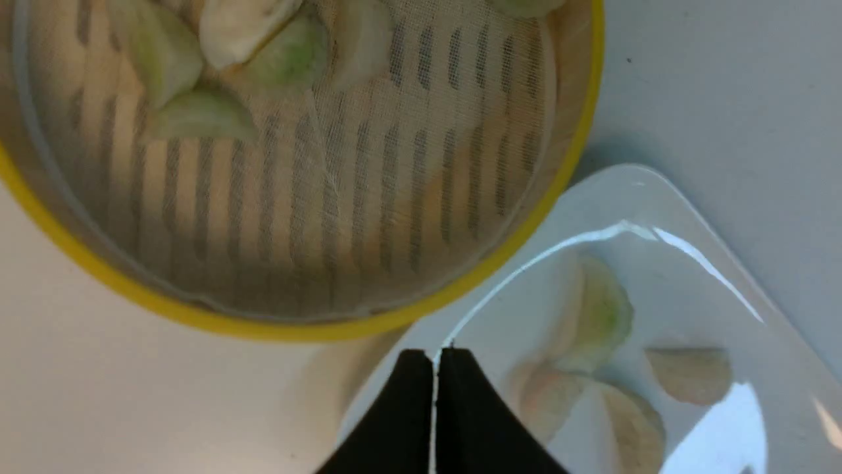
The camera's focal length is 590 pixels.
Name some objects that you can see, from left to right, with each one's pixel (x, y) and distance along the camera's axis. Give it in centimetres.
1. green vegetable wedge: [165, 55], 25.6 cm
2. green vegetable wedge: [200, 112], 26.6 cm
3. green vegetable wedge: [297, 57], 26.4 cm
4. yellow rimmed strainer basket: [373, 207], 28.2 cm
5. green vegetable wedge: [603, 319], 30.8 cm

